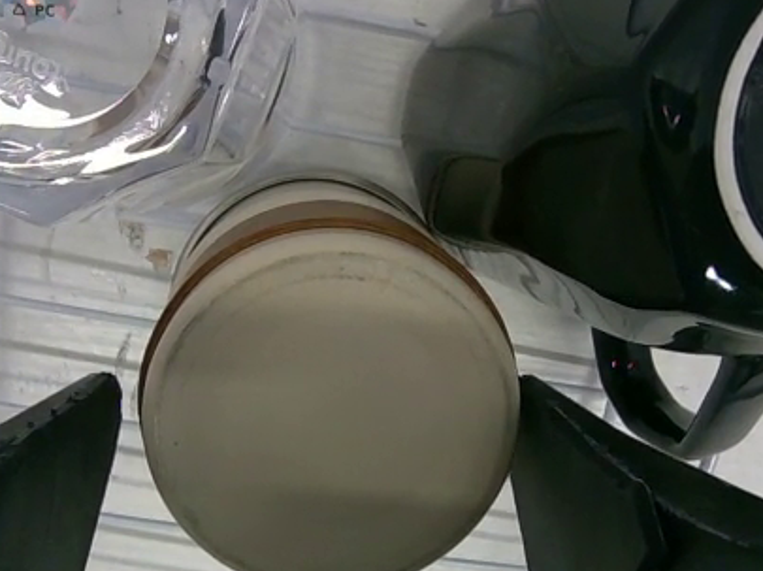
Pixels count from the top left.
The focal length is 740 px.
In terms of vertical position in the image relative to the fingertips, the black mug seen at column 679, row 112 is further up.
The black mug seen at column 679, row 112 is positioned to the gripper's right.
